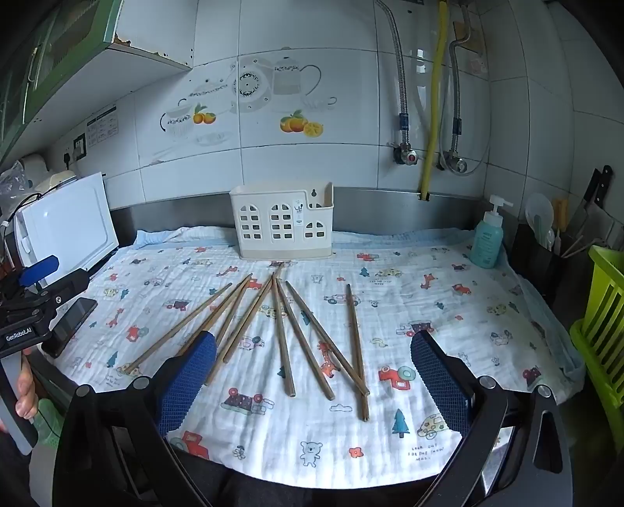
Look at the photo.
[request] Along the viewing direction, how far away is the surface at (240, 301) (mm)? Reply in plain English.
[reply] Along the camera's viewing axis, the surface at (240, 301) is 371 mm out.
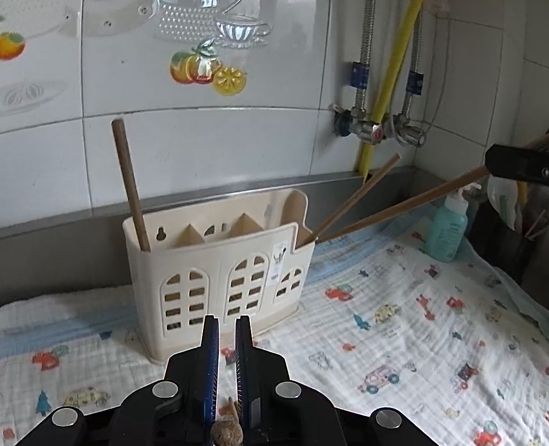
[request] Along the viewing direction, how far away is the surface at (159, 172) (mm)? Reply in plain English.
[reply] Along the camera's viewing axis, the surface at (159, 172) is 374 mm out.
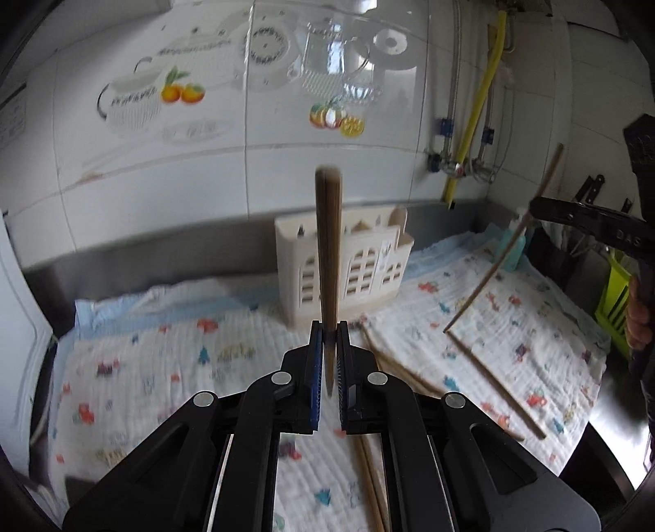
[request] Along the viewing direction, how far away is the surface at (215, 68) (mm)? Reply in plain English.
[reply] Along the camera's viewing axis, the surface at (215, 68) is 243 mm out.
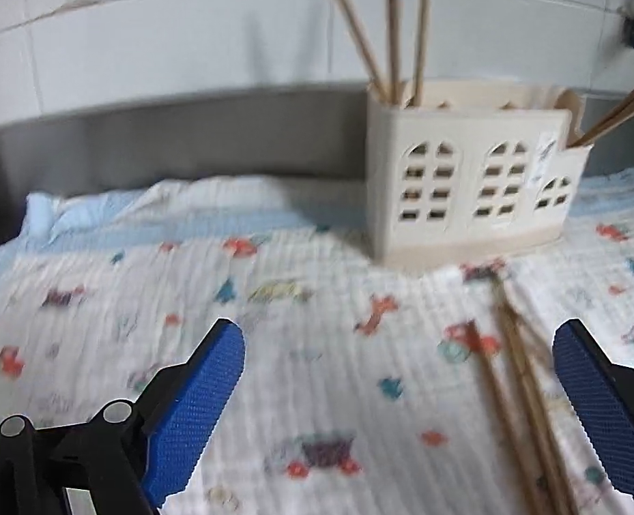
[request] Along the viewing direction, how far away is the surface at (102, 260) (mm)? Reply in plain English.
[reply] Along the camera's viewing axis, the surface at (102, 260) is 370 mm out.
